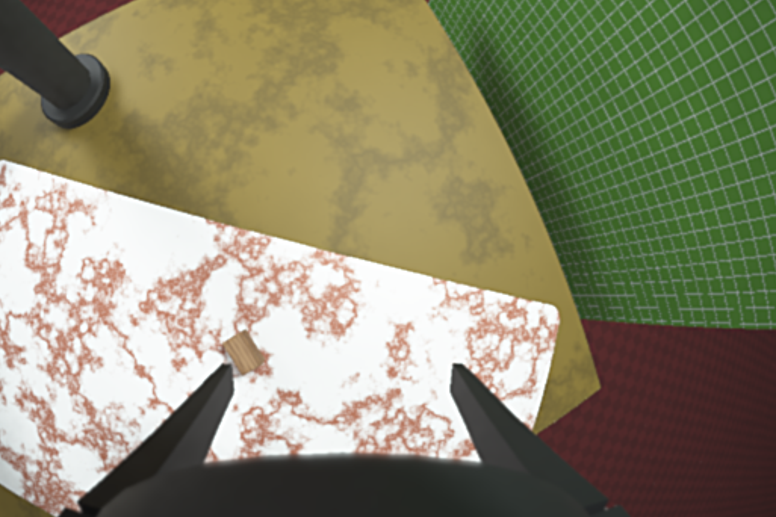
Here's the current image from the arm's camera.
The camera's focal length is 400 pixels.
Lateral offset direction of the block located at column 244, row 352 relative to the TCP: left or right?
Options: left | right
left
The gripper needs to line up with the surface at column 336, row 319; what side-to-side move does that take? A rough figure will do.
Left 5 mm.
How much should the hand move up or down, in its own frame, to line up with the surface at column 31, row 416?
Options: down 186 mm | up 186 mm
down 186 mm
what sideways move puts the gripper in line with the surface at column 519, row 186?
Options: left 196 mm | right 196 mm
right 196 mm
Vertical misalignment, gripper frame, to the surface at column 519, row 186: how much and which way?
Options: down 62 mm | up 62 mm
up 62 mm
